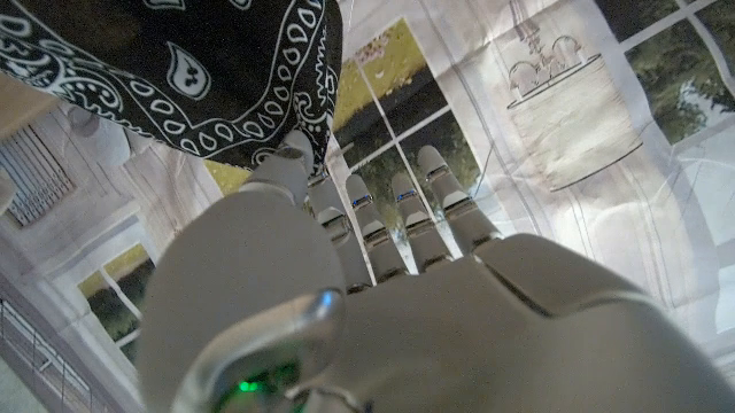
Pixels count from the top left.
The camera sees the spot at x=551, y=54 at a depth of 0.298 m.
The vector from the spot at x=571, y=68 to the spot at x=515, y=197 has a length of 0.150 m.
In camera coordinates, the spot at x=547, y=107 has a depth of 0.301 m.
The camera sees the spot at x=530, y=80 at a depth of 0.301 m.
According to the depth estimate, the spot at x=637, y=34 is 0.293 m from the camera.
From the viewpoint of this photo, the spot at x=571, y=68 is 0.297 m away.
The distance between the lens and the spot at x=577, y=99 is 0.298 m.
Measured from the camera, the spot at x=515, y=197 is 0.308 m away.
